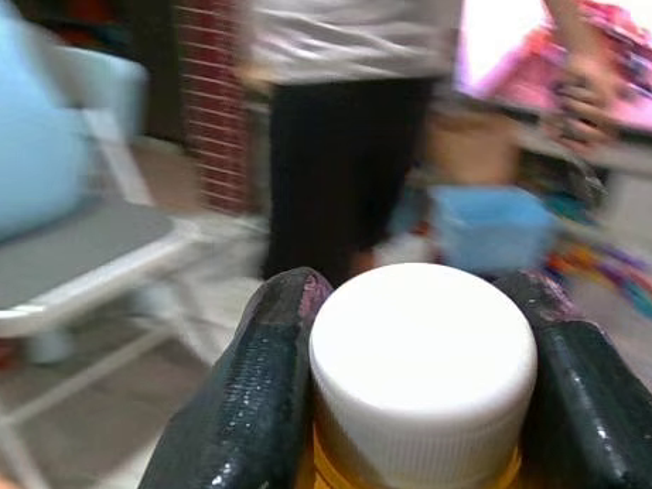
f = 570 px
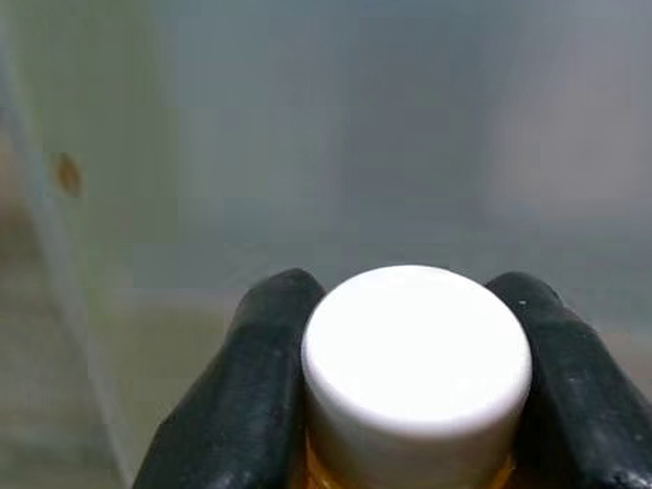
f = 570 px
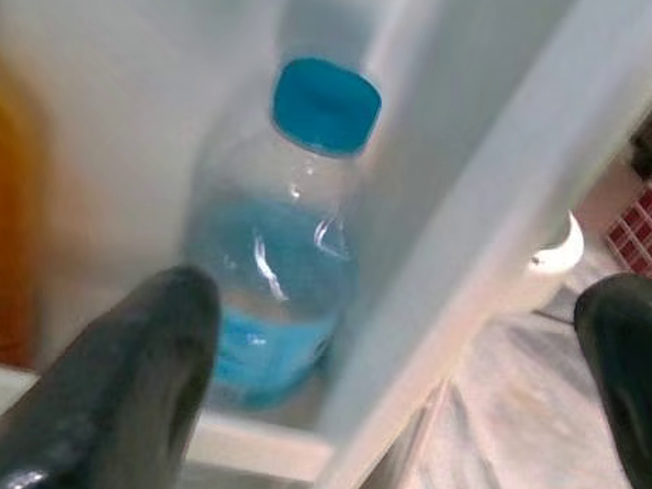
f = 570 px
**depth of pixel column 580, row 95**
The camera sees pixel column 580, row 95 at a depth of 11.1cm.

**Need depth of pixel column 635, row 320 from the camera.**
Pixel column 635, row 320 has a depth from the camera of 7.9cm.

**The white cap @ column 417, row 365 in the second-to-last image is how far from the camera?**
In camera coordinates, the white cap @ column 417, row 365 in the second-to-last image has a depth of 6.6cm.

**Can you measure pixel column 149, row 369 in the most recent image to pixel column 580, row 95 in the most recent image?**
Measured point to point, pixel column 149, row 369 in the most recent image and pixel column 580, row 95 in the most recent image are 9.4cm apart.

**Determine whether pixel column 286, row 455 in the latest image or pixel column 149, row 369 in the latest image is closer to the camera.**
Looking at pixel column 286, row 455 in the latest image and pixel column 149, row 369 in the latest image, the camera sits closer to pixel column 149, row 369 in the latest image.

